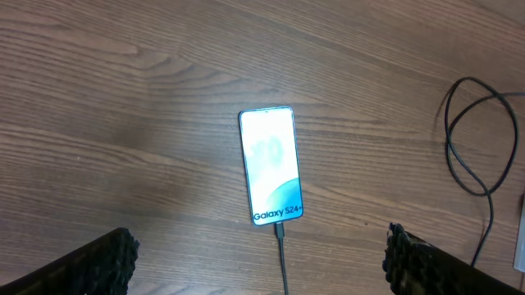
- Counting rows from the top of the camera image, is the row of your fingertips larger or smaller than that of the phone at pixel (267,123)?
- larger
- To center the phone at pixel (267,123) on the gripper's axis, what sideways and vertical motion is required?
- right 0.005 metres, down 0.056 metres
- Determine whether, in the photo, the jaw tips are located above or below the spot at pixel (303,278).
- above
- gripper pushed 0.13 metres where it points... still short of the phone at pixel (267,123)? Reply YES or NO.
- YES
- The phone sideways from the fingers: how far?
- right 0.005 metres
